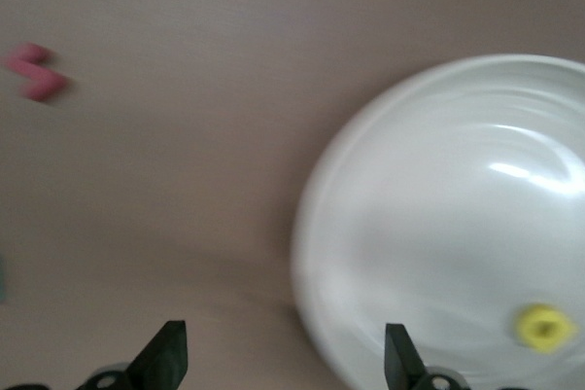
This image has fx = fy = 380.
Determine the lateral and vertical displacement of the end effector required to align it with the beige plate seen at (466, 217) in the tool frame. Give it in cm. No need to be exact.

Right by 9 cm; up by 4 cm

How far laterally do the gripper fingers have to travel to be aligned with the yellow letter (cm)? No need to be exact.

Right by 14 cm

What is the remaining forward travel for the fingers to reach the yellow letter (cm)? No need to be exact.

About 4 cm

